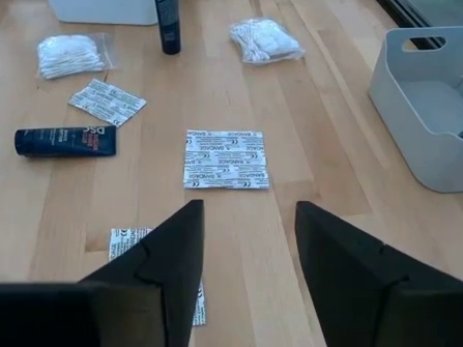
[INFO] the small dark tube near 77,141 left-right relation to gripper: left
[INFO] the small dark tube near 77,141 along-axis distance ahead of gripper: 0.259 m
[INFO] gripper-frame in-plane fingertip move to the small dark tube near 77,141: left 0.170 m and down 0.056 m
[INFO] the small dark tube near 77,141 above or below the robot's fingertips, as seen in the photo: above
